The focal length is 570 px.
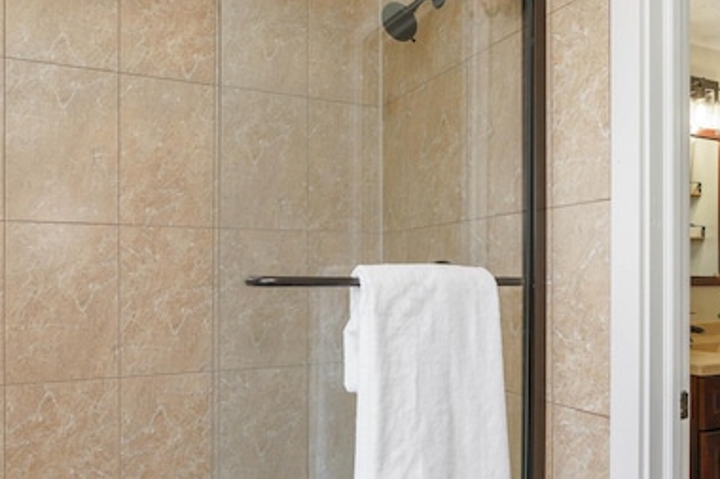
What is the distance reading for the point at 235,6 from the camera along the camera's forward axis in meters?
1.15

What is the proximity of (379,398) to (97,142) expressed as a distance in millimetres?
1099

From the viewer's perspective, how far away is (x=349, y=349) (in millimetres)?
1162

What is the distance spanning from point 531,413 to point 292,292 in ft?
2.08

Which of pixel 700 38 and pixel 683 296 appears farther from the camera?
pixel 700 38

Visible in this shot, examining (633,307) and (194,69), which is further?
(194,69)

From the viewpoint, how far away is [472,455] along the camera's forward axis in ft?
3.90

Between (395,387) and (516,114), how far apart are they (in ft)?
2.33

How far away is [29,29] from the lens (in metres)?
1.52

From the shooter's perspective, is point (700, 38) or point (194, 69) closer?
point (194, 69)

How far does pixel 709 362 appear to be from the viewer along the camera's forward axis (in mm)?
2000

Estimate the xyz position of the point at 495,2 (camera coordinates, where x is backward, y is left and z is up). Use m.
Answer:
(-1.42, -0.30, 0.54)

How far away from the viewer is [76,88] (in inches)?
61.9

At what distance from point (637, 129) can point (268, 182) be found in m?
0.72

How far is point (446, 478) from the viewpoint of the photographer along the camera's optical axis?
1.15 m

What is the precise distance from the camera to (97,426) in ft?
4.97

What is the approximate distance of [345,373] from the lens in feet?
3.85

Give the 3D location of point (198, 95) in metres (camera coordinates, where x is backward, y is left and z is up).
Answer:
(-1.73, 0.50, 0.43)

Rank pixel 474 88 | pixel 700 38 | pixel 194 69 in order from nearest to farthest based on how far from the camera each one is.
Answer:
pixel 474 88 → pixel 194 69 → pixel 700 38

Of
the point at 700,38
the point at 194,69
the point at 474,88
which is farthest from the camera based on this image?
the point at 700,38

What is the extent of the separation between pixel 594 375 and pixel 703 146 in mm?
2252

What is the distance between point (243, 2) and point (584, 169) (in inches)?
31.0

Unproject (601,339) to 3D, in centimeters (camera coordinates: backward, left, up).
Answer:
(-122, -50, -21)
